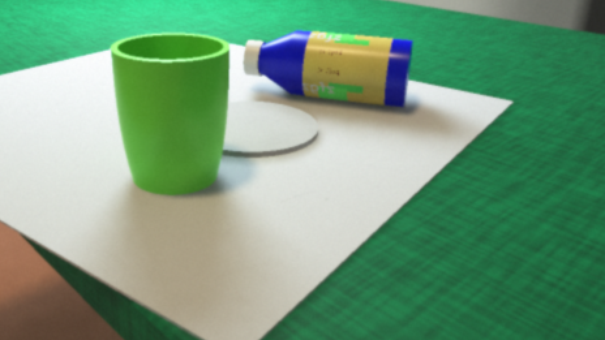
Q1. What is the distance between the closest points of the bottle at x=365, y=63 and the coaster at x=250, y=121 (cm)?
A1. 2

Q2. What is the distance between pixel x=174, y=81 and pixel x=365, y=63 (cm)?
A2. 20

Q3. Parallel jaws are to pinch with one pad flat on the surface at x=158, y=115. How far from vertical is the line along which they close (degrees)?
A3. 87

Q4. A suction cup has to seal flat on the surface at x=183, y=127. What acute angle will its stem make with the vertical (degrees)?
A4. 86

